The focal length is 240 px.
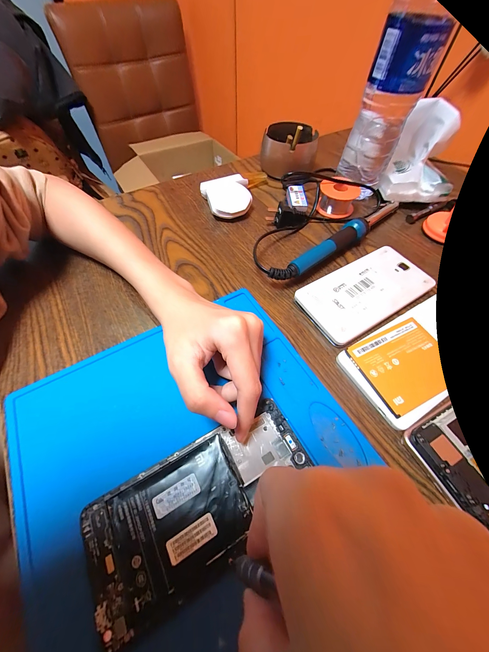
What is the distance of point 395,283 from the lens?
255mm

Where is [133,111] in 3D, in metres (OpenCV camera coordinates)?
(-0.395, -0.763, 0.851)

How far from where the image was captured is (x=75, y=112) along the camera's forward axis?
33.69 inches

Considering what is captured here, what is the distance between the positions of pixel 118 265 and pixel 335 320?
8.34 inches

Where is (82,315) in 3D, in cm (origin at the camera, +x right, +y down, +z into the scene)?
(-16.3, -1.0, 24.2)

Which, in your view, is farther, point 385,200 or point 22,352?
point 385,200

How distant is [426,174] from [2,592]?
61.1cm

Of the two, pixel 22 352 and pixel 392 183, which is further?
pixel 392 183

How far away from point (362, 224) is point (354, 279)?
0.278 ft

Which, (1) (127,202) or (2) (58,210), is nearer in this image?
(2) (58,210)

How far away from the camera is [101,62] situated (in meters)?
0.74

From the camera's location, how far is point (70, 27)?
0.68 m

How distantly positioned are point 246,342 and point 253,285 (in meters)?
0.13

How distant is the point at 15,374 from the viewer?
0.21 m

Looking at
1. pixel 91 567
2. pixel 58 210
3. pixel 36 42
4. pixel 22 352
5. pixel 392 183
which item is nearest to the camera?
pixel 91 567

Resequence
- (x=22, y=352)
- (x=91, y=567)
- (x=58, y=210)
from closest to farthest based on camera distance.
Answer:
(x=91, y=567)
(x=22, y=352)
(x=58, y=210)

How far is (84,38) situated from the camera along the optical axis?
0.70m

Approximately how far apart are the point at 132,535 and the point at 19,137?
2.899 feet

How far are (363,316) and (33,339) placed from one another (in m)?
0.32

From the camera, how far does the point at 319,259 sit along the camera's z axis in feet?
0.87

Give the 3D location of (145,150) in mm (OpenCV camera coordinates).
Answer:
(-327, -579, 791)

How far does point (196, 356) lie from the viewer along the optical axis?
16.0 cm

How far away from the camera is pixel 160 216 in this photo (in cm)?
33.0
